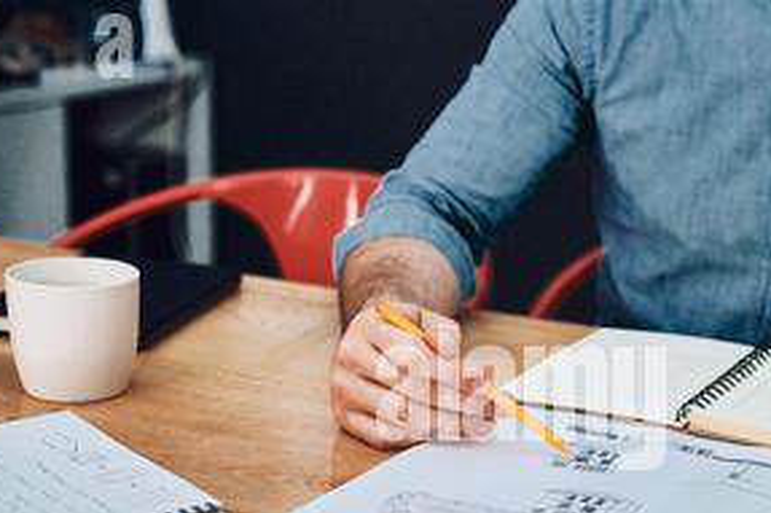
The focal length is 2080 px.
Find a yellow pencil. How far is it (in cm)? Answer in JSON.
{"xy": [490, 390], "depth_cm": 142.0}
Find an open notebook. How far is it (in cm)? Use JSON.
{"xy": [750, 396], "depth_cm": 150.6}
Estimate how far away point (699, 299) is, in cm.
193.0
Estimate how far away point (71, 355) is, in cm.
145.6
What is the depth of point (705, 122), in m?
1.88
